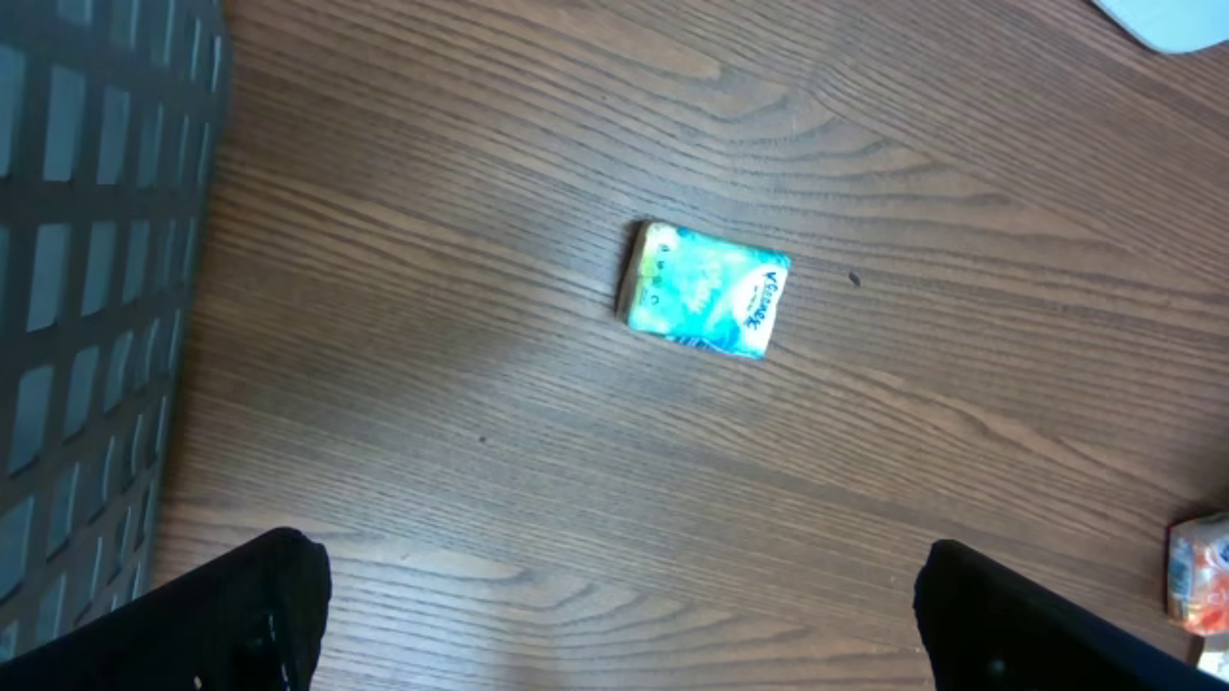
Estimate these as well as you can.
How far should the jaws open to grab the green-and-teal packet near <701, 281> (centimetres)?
Close to 5.2 centimetres.

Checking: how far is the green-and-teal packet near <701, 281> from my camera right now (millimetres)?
I'd estimate 298 millimetres.

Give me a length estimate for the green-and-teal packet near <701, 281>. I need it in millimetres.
It's about 75 millimetres long.

